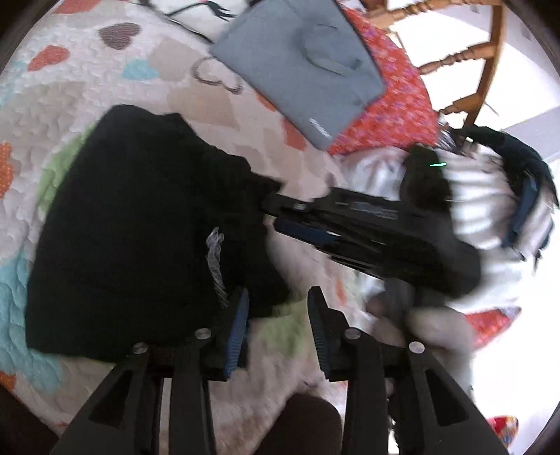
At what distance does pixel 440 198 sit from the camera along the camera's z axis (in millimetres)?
116

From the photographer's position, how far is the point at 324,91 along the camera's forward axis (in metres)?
0.422

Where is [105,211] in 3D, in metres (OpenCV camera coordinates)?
(-0.124, -0.013, 0.117)

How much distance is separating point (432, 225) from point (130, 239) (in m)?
0.196

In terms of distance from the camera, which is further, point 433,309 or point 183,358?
point 433,309

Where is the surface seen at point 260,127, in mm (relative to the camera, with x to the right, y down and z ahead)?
(-33, -175, 348)

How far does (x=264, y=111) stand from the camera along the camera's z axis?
14.78 inches

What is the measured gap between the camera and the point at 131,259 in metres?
0.129

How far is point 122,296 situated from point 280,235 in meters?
0.223

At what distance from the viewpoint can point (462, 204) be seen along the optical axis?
108 mm

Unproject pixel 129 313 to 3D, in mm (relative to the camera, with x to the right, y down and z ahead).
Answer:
(-107, 60, 116)

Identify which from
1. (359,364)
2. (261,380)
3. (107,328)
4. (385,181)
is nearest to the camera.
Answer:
(359,364)

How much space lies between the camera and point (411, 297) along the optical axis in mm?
120

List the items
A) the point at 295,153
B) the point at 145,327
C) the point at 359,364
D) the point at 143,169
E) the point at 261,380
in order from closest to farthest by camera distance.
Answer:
the point at 359,364
the point at 145,327
the point at 143,169
the point at 261,380
the point at 295,153

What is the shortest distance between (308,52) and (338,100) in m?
0.150

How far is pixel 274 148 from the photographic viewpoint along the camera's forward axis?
0.364 m

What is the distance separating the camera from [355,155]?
0.664 meters

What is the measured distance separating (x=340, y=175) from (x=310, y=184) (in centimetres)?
22.2

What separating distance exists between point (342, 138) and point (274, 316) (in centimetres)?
59.6

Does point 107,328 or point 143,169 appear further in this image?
point 143,169

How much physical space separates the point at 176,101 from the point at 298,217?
223 mm

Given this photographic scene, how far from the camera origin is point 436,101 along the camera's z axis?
0.642 metres

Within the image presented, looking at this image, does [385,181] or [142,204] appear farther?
[385,181]
